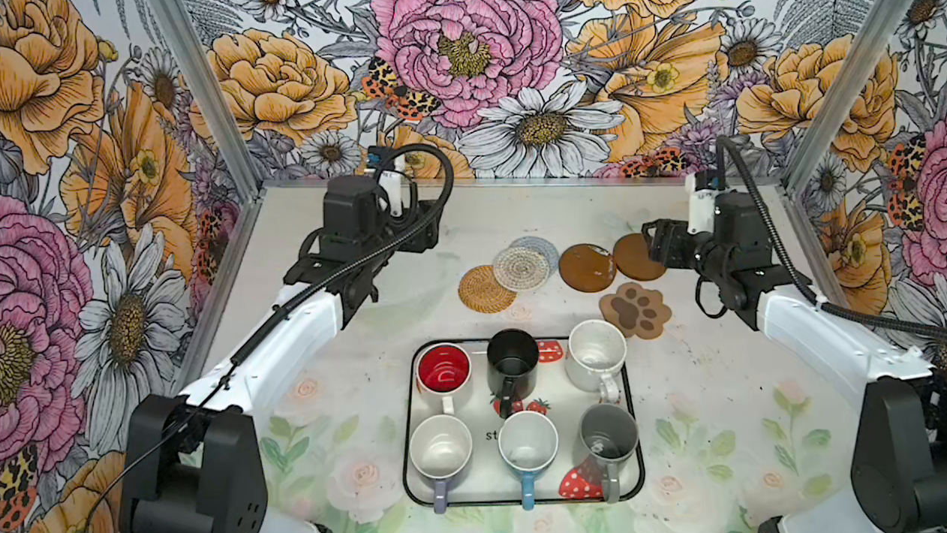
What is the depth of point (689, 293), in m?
0.825
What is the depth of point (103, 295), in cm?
81.5
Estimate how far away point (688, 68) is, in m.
1.071
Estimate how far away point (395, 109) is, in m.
1.144
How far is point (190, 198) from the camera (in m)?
1.053
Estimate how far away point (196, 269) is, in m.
1.067
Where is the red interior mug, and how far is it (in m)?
(444, 368), 0.931 m
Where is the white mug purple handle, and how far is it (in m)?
(442, 447), 0.854 m
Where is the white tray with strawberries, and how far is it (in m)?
(477, 446), 0.877 m
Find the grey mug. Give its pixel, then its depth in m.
(609, 434), 0.849 m
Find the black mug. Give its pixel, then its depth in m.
(512, 355), 0.921 m
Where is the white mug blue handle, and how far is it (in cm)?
(530, 447), 85.9 cm
